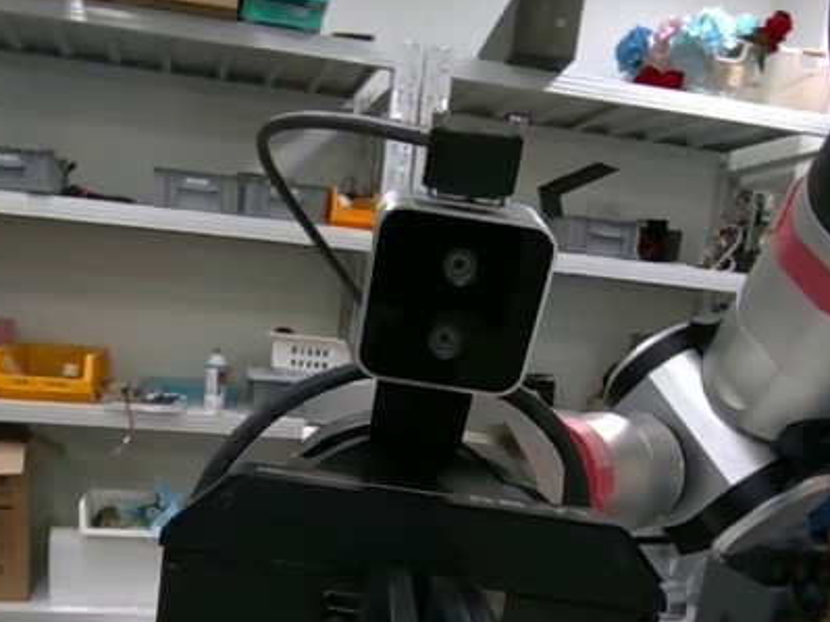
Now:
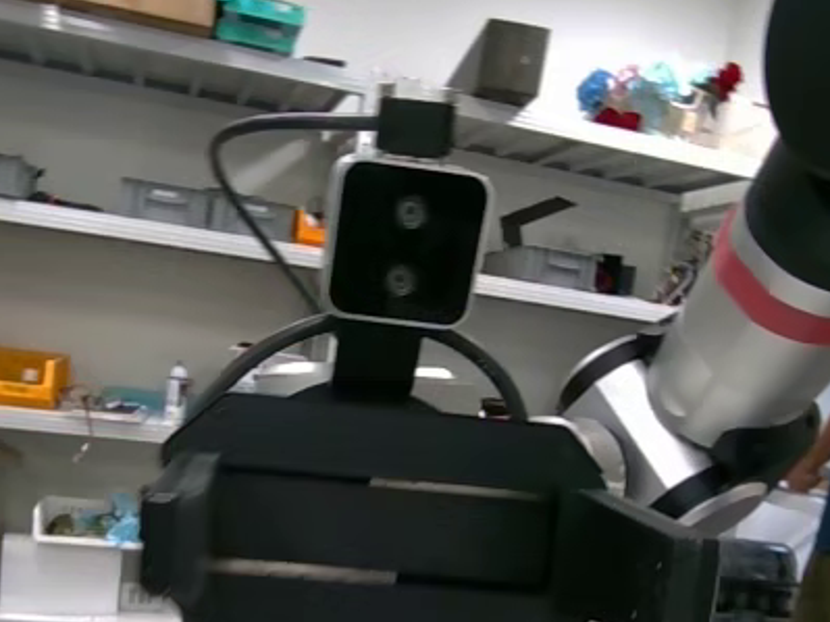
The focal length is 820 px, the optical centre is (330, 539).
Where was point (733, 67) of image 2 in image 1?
[782, 15]
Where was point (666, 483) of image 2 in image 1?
[729, 479]
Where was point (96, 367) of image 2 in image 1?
[135, 357]
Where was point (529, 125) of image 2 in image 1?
[567, 90]
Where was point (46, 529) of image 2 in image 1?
[92, 522]
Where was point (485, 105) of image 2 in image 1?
[520, 72]
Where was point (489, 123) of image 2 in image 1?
[525, 91]
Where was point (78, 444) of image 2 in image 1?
[119, 436]
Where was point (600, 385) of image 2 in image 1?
[653, 378]
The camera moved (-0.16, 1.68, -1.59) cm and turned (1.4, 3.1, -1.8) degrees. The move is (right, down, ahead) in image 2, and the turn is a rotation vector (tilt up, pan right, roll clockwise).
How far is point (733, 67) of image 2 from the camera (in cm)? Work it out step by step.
Same point in image 1: (782, 15)
Lens distortion: too large to triangulate
Depth ≈ 267.6 cm
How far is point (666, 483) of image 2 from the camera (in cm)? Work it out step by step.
Same point in image 1: (729, 479)
Lens distortion: small
Corrected for the turn = (729, 479) rotated by (-1.4, -3.1, 1.8) degrees = (676, 512)
Shift in y = 512 - 483 = 29 px
Pixels from centre = 512 - 539 = -27 px
Depth = (focal length · move down - pixels from centre · move ahead) / shift = (820 · 1.68 - (-27) · (-1.59)) / 29 = (1377.6 - 42.93) / 29 = 1334.67 / 29 = 46.0 cm
